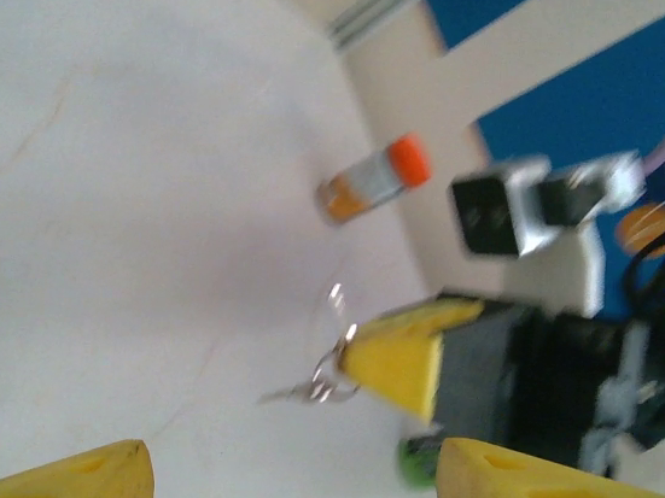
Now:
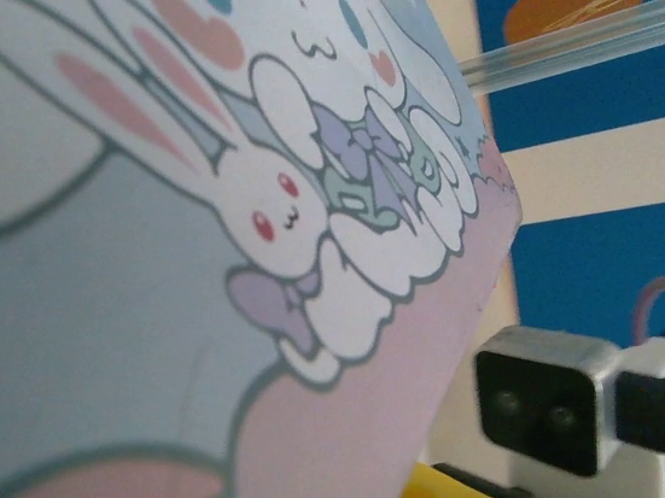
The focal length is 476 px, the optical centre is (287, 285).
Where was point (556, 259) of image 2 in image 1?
[526, 136]
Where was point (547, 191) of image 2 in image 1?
[501, 72]
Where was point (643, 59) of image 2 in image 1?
out of view
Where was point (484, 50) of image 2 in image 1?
out of view
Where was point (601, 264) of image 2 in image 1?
[570, 125]
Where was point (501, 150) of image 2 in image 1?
[448, 48]
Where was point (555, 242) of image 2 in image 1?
[521, 120]
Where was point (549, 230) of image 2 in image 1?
[513, 110]
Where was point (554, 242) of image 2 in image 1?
[520, 120]
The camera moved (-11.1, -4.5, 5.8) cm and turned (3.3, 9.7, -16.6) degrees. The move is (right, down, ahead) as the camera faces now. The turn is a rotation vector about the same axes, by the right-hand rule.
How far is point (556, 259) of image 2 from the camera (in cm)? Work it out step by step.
Same point in image 1: (526, 136)
Lens distortion: small
Without the rotation = (526, 136) rotated by (-3.3, -9.7, 16.6) degrees = (456, 232)
Disparity in x = 456 - 556 = -100 px
Pixels from centre = 456 - 287 = 169 px
Depth = (focal length * move right - pixels from centre * move ahead) / disparity = (476 * (-11.1) - 169 * 5.8) / (-100) = (-5283.6 - 980.2) / (-100) = -6263.8 / (-100) = 62.6 cm
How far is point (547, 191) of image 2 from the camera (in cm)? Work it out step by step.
Same point in image 1: (501, 72)
Lens distortion: small
Without the rotation = (501, 72) rotated by (-3.3, -9.7, 16.6) degrees = (451, 169)
Disparity in x = 451 - 547 = -96 px
Pixels from centre = 451 - 287 = 164 px
Depth = (focal length * move right - pixels from centre * move ahead) / disparity = (476 * (-11.1) - 164 * 5.8) / (-96) = (-5283.6 - 951.2) / (-96) = -6234.8 / (-96) = 64.9 cm
